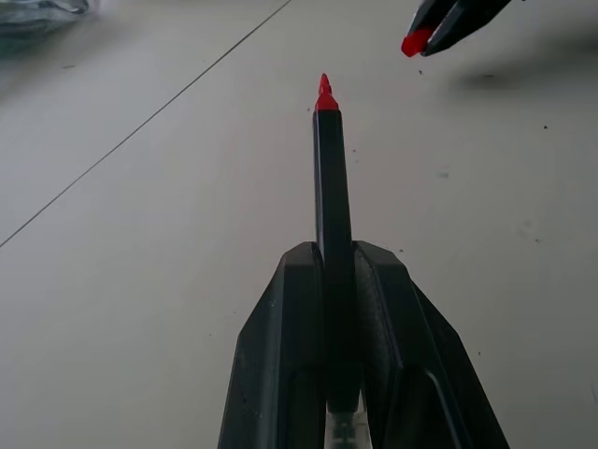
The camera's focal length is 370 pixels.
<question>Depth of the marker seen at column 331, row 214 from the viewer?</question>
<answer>approx. 9.3cm</answer>
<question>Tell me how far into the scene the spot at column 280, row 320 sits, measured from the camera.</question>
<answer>approx. 6.4cm</answer>
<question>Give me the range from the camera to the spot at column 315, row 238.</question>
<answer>approx. 16.0cm</answer>
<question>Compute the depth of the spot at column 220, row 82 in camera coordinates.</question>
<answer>approx. 25.1cm</answer>
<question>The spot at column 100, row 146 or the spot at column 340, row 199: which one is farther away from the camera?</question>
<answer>the spot at column 100, row 146</answer>
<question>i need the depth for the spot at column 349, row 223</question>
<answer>approx. 9.3cm</answer>
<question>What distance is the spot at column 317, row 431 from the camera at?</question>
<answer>approx. 6.1cm</answer>
